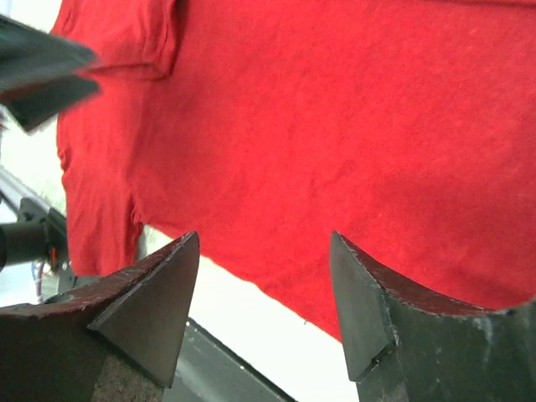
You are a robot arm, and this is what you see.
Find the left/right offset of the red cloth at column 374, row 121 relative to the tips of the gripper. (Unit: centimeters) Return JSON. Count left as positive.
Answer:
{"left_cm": -8}
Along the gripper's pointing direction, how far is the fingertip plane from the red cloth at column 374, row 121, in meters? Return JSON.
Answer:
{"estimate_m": 0.11}
